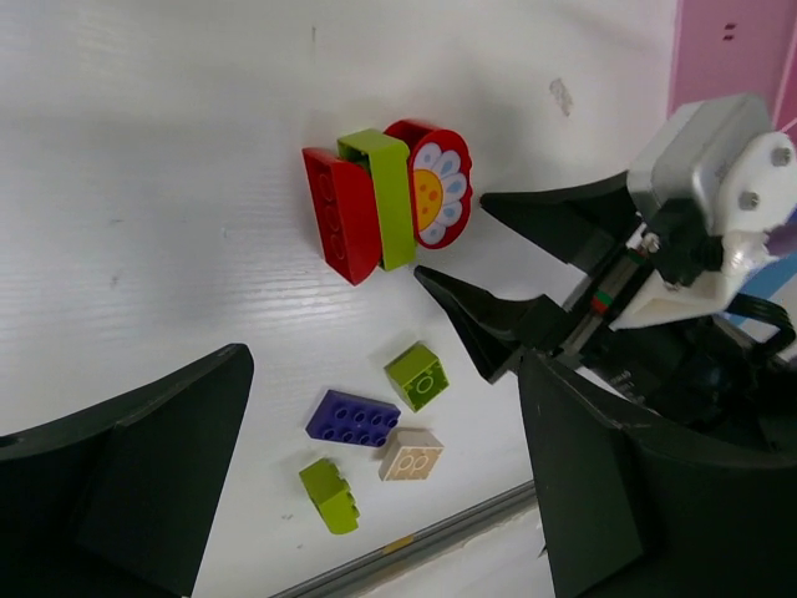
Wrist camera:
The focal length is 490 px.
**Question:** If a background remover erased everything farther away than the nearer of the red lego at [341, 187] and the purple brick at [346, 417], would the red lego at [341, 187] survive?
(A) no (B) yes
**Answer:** B

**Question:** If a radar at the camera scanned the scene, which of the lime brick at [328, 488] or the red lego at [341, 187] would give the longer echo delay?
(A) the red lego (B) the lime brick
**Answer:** B

